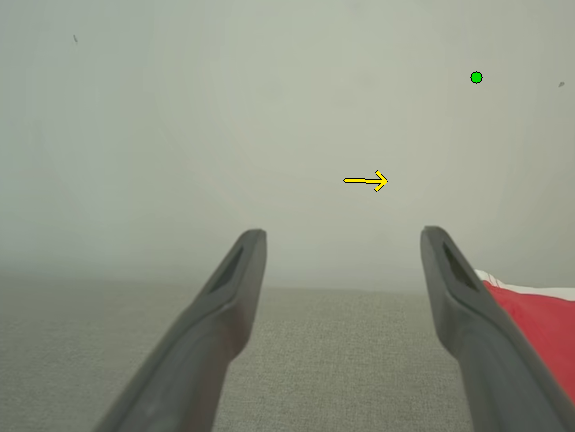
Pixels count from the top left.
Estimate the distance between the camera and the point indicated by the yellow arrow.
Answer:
I'd estimate 47.5 cm.
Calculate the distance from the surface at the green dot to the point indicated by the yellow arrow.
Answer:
It's about 16.1 cm.
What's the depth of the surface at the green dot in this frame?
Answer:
It's roughly 40.3 cm from the lens.
